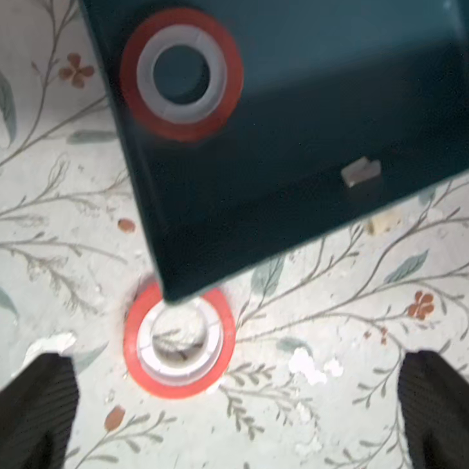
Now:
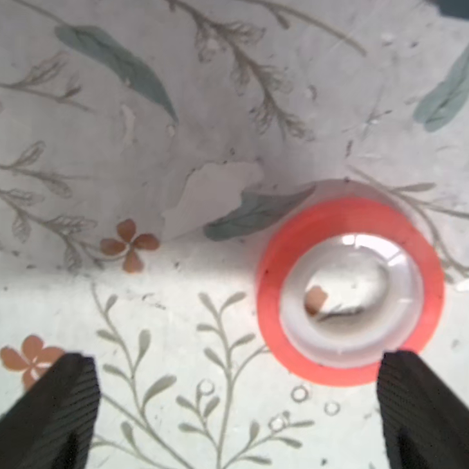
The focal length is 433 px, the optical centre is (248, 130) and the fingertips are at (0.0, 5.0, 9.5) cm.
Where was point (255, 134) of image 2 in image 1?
[67, 316]
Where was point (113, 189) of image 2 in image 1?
out of view
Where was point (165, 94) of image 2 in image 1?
[10, 302]
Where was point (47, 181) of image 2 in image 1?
out of view
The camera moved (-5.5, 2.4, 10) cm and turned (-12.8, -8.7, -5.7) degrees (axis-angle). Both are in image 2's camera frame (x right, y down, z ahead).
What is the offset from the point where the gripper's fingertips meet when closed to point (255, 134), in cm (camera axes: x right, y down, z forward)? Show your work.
In image 1: (67, 316)
Lens distortion: small
Corrected for the turn = (67, 316) rotated by (12.8, 8.7, 5.7) degrees = (138, 190)
Disparity in x = 138 - 255 = -117 px
Pixels from centre = 138 - 248 = -110 px
Depth = (focal length × move right - pixels from centre × move ahead) / disparity = (433 × (-5.5) - (-110) × 10) / (-117) = (-2381.5 - (-1100)) / (-117) = -1281.5 / (-117) = 11.0 cm
Right of the camera = (x - centre x) × depth / focal length = (255 - 248) × 11.0 / 433 = 0.2 cm
Down from the camera = (y - centre y) × depth / focal length = (134 - 130) × 11.0 / 433 = 0.1 cm
Offset = (right, down, depth) - fingertips = (0.2, 0.1, 11.0) - (0.0, 5.0, 9.5) = (0.2, -4.9, 1.5) cm
Between the fingers? no
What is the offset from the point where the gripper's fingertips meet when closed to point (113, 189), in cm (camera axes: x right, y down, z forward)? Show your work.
In image 1: out of view, so can't triangulate
Depth ≈ 11.2 cm
Right of the camera = (x - centre x) × depth / focal length = (113 - 248) × 11.2 / 433 = -3.5 cm
Down from the camera = (y - centre y) × depth / focal length = (189 - 130) × 11.2 / 433 = 1.5 cm
Offset = (right, down, depth) - fingertips = (-3.5, 1.5, 11.2) - (0.0, 5.0, 9.5) = (-3.5, -3.5, 1.7) cm
Between the fingers? no
